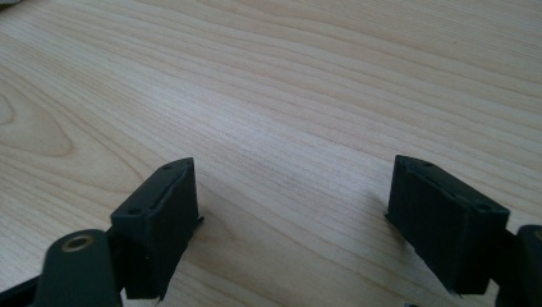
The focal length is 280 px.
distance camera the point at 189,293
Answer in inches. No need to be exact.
4
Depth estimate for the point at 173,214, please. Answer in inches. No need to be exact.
3
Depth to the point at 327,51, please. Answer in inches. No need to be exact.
6
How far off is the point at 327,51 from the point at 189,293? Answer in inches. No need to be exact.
5
